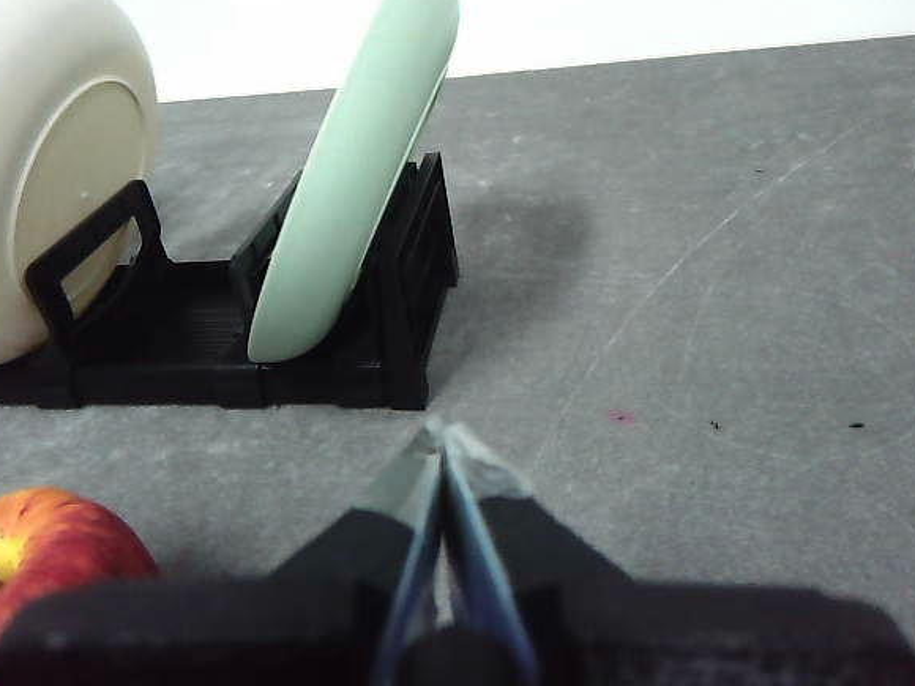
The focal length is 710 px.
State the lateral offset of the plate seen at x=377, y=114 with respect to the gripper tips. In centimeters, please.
2.2 to the left

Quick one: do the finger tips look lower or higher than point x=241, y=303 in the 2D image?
Lower

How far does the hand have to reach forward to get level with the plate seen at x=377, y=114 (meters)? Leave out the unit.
0.131

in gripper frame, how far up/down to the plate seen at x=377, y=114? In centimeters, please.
4.6 up

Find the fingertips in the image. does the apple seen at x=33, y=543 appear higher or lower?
Lower

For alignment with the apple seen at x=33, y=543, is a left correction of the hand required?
Yes

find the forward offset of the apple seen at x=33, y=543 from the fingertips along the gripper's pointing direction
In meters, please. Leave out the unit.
0.048

